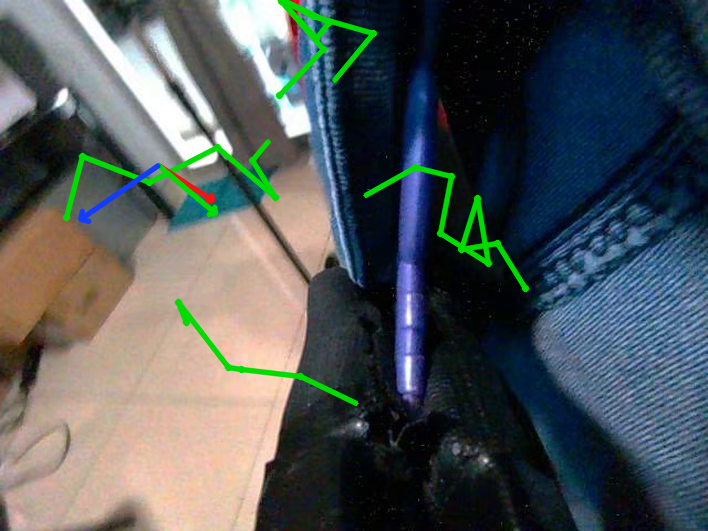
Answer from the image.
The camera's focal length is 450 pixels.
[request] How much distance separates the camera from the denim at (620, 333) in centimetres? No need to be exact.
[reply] 8 centimeters
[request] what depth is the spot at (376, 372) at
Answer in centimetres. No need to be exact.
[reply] 6 centimeters
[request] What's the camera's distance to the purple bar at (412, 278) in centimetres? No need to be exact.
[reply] 7 centimeters
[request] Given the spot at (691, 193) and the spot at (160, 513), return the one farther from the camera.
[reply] the spot at (160, 513)
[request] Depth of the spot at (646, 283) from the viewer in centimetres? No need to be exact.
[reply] 8 centimeters
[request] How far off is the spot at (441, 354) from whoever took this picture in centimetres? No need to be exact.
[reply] 7 centimeters
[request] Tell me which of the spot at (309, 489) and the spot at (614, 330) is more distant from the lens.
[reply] the spot at (614, 330)
